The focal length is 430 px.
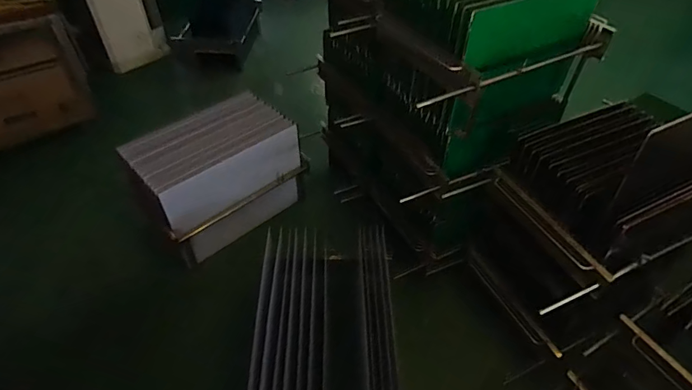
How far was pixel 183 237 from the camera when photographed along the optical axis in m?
1.673

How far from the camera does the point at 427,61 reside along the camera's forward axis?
1202mm

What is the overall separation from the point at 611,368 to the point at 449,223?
1.999ft

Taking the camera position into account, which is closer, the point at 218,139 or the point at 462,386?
the point at 462,386

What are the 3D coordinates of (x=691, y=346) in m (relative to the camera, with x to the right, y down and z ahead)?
(1.029, 0.451, 1.288)

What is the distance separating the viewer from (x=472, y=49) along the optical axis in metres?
1.021

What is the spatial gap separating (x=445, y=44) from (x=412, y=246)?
2.384ft

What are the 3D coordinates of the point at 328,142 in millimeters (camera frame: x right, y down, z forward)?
(-83, -256, 2094)

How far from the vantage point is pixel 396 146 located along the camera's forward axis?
4.999 feet

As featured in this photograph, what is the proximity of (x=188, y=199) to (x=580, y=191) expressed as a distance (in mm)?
1275

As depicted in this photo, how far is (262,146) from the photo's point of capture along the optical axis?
5.639 feet

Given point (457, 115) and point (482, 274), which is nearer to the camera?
point (457, 115)

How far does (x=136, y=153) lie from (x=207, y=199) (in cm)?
30.1

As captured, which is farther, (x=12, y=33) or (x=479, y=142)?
(x=12, y=33)

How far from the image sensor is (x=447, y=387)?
4.381 feet

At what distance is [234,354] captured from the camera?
1.665 meters

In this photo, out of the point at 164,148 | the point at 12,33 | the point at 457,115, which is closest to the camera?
the point at 457,115

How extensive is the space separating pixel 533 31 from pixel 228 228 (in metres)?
1.346

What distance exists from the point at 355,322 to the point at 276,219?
73.5cm

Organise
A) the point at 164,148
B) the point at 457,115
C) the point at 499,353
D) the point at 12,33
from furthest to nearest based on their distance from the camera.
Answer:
the point at 12,33
the point at 164,148
the point at 499,353
the point at 457,115

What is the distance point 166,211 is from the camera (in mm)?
1548

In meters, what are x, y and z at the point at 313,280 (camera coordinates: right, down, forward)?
(-0.093, 0.241, 1.224)

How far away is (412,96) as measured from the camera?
132.5 cm
